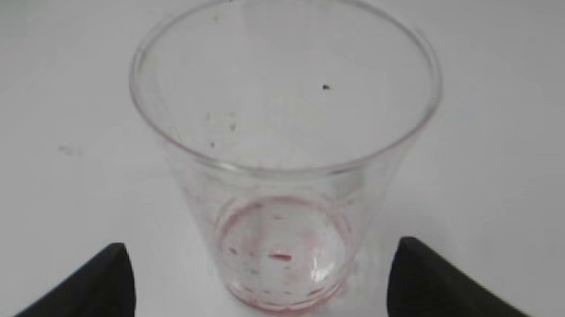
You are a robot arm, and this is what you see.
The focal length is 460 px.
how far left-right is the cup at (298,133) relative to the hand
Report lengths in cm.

right by 1.8 cm

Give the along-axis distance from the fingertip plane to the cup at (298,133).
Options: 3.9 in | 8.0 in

3.9 in

